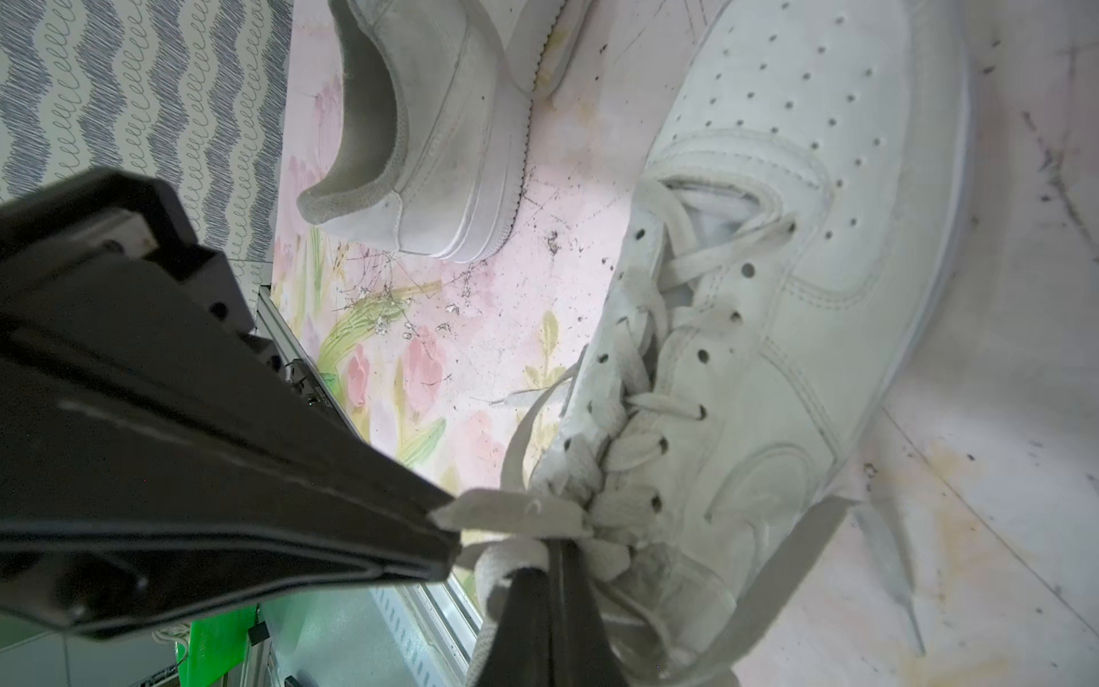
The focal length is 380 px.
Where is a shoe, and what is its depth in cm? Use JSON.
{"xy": [799, 196], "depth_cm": 10.2}
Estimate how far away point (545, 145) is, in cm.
23.9
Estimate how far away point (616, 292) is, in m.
0.124
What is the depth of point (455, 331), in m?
0.306
